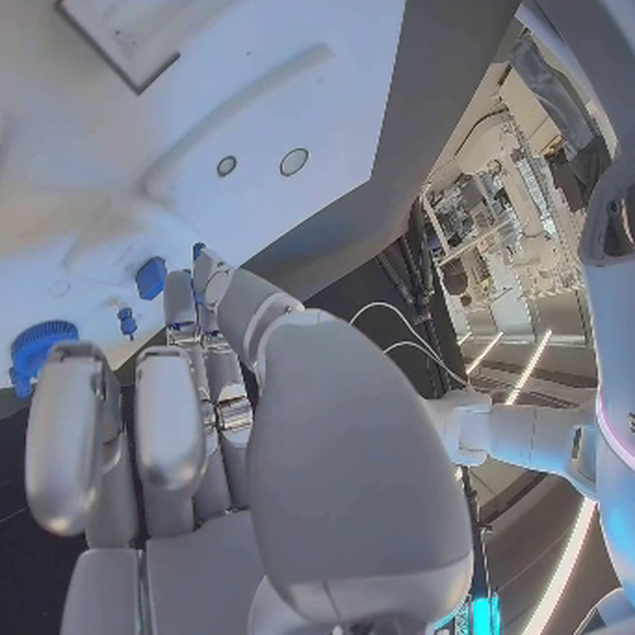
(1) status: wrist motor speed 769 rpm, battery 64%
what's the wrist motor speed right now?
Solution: the wrist motor speed is 769 rpm.
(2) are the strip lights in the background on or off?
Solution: switched on
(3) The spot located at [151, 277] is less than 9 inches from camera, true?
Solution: Yes
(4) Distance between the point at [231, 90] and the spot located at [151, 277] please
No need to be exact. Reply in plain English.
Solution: Straight-line distance, the point at [231, 90] to the spot located at [151, 277]: 4 inches.
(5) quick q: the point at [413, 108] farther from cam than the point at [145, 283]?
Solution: Yes
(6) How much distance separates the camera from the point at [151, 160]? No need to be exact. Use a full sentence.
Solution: The range from the camera to the point at [151, 160] is 4 inches.
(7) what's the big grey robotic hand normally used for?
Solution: gripping and handling things
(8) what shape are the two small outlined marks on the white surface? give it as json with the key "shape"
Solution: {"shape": "round"}
